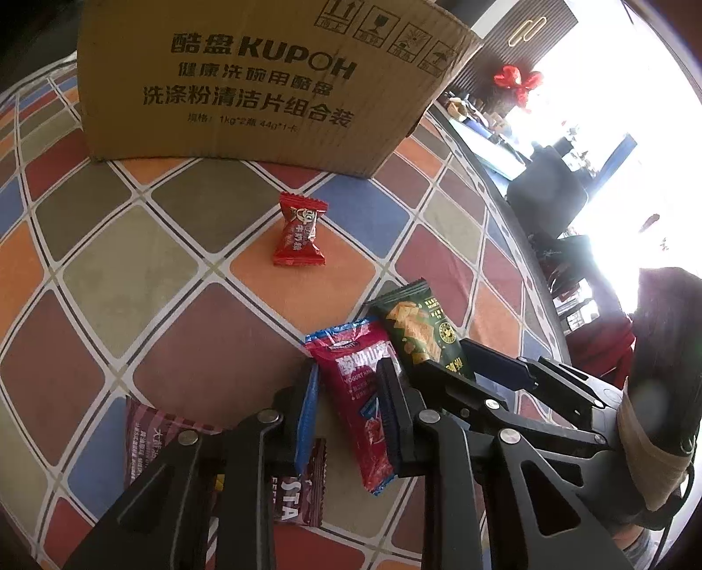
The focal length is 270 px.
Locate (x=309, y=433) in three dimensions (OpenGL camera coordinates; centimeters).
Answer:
(-1.3, -4.6, -8.3)

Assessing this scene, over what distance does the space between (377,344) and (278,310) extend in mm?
53

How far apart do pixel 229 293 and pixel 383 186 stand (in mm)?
159

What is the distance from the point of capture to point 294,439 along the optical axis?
0.232 feet

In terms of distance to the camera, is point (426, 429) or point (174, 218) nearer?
point (426, 429)

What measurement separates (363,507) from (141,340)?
13.5 cm

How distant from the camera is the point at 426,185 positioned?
25.1 cm

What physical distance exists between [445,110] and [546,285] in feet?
7.17

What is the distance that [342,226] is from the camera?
0.578 ft

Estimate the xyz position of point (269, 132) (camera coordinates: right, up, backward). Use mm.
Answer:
(-50, 106, -145)

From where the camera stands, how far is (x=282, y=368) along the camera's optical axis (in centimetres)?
12.2

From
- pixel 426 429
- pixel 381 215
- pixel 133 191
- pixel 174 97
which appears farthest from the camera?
pixel 381 215

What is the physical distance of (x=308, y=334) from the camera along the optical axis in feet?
0.44

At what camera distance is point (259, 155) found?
162 mm

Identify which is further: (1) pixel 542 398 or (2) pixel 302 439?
(1) pixel 542 398

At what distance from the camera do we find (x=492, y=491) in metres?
0.06

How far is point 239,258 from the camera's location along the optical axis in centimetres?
13.5

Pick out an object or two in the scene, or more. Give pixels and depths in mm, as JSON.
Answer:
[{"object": "small red wrapped candy", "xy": [299, 233], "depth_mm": 139}, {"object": "maroon packet", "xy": [145, 439], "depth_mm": 74}, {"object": "red yogurt-hawthorn packet", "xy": [351, 408], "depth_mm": 110}, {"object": "cardboard box", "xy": [263, 79], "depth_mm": 106}]
